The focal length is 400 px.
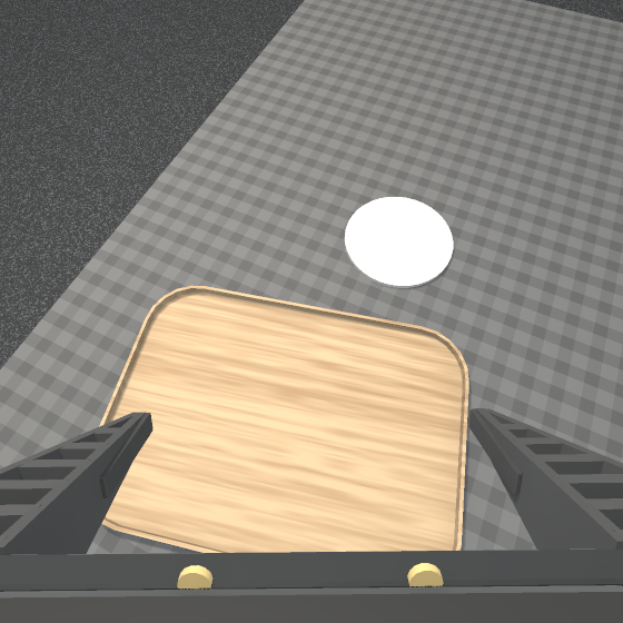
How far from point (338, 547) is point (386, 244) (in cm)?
25.5

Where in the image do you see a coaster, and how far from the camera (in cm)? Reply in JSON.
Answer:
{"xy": [398, 241], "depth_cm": 38.4}

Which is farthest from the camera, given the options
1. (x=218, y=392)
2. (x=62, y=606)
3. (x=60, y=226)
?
(x=60, y=226)

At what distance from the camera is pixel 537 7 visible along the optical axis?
1.806 feet

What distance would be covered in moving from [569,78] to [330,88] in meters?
0.288

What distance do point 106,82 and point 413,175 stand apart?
1719mm

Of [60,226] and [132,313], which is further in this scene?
[60,226]

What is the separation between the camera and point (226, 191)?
0.418m

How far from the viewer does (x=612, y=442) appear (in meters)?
0.308

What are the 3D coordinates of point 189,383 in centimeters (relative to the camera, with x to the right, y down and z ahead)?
(-9.9, 5.8, 32.8)

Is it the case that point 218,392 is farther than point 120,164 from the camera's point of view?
No

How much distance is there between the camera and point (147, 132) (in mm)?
1510

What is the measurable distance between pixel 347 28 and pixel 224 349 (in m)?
0.468

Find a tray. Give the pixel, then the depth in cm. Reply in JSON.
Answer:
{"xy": [292, 428], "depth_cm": 31.2}

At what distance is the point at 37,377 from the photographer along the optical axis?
335 millimetres

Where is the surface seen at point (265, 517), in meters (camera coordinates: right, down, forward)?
(-0.033, 0.146, 0.286)

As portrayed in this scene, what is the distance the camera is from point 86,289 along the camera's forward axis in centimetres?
37.0

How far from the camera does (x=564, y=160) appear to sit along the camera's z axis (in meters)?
0.431

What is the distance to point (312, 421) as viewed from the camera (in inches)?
12.38
